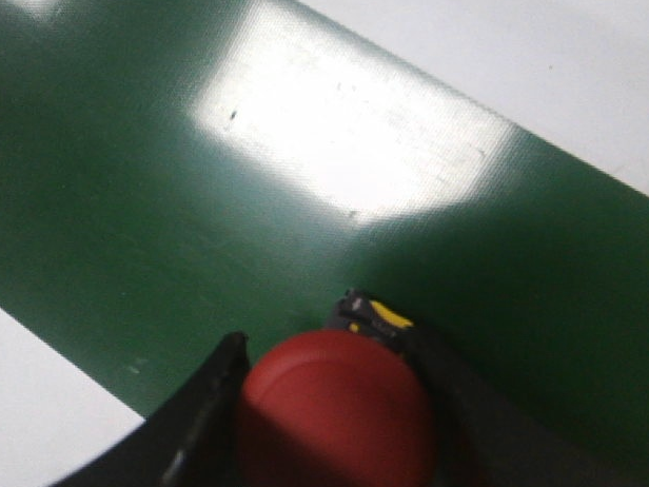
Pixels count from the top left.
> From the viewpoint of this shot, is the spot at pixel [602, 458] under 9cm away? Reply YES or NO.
NO
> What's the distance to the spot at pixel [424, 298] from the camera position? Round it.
Looks like 16cm.
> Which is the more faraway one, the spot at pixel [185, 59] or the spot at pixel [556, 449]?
Farther: the spot at pixel [185, 59]
